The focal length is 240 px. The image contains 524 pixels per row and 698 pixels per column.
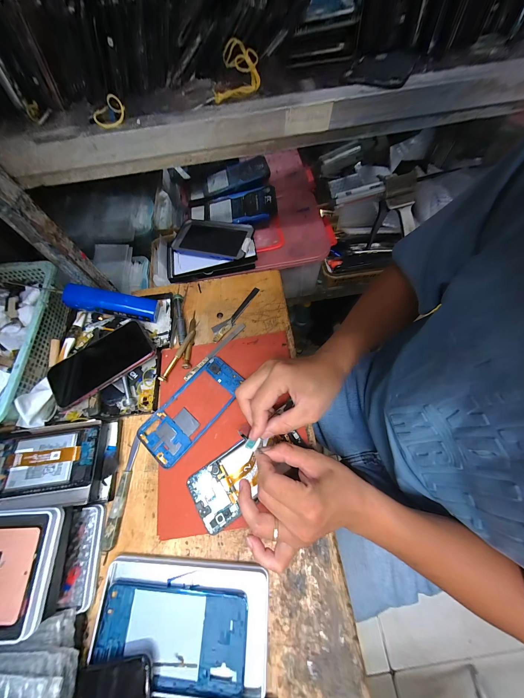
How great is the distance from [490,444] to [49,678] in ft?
1.485

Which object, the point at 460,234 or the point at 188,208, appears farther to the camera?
the point at 188,208

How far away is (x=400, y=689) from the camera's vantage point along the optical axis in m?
0.667

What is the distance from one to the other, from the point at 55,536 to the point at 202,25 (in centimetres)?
52.0

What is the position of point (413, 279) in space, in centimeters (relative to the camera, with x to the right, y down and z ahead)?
(21.1, -9.7, 33.6)

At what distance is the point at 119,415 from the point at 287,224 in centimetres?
48.6

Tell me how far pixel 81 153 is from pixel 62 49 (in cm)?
8.7

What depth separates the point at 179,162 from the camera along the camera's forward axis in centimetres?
27.4

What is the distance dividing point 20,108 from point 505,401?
571mm

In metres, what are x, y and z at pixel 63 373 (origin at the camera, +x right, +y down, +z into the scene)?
(-0.390, 0.049, 0.473)

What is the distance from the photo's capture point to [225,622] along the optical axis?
0.255 metres

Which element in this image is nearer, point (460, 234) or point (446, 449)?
point (460, 234)

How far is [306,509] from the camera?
22.4cm

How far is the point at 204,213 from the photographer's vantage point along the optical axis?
21.80 inches

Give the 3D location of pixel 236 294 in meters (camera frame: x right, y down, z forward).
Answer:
(-0.046, -0.098, 0.434)

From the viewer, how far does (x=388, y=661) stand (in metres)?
0.700

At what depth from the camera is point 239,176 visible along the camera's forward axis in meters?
0.515

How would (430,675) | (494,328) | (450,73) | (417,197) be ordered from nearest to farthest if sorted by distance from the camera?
(494,328) < (450,73) < (417,197) < (430,675)

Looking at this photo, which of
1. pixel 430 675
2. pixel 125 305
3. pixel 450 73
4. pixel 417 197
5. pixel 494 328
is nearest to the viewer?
pixel 494 328

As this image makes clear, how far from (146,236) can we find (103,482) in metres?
0.578

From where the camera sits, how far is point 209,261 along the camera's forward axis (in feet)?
1.586

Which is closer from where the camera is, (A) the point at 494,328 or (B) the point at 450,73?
(A) the point at 494,328

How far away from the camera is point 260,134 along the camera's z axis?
0.257 m
